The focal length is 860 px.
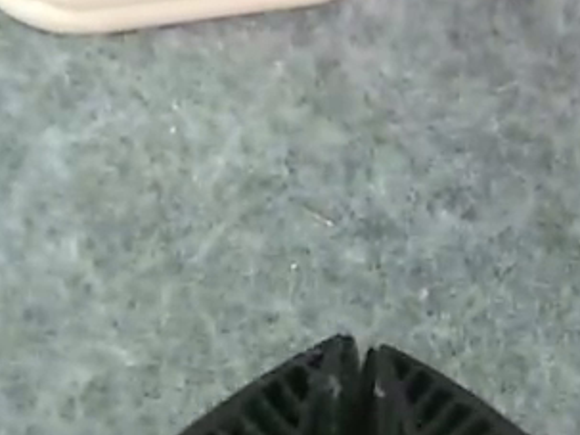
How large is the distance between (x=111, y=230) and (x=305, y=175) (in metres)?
0.032

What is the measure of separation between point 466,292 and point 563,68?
0.154 ft

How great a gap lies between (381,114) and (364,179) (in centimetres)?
1.2

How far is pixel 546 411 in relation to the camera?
5.68 inches

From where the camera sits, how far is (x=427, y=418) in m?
0.109

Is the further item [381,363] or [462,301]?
[462,301]

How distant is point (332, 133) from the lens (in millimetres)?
150

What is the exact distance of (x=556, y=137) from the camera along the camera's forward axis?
154 millimetres

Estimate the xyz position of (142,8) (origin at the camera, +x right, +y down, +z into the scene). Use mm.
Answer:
(-24, -34, 148)

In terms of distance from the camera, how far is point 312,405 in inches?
4.39

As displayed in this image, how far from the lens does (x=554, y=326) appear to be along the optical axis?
0.483ft

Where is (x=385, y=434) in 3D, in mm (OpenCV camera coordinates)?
(12, 29, 113)

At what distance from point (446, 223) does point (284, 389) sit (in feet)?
0.158

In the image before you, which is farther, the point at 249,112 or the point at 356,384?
the point at 249,112

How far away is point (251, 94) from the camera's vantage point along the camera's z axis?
150 mm

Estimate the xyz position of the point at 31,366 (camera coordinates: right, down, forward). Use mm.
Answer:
(-38, 22, 138)

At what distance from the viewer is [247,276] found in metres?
0.144

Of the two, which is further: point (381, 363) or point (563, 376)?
point (563, 376)

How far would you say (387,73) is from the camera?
153mm
